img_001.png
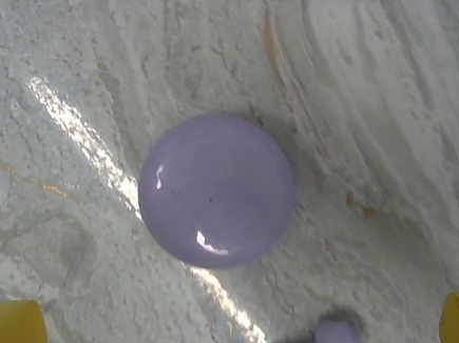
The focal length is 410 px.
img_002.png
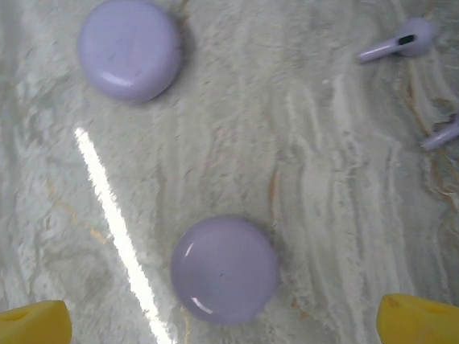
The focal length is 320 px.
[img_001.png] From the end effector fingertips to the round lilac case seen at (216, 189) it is 4 centimetres.
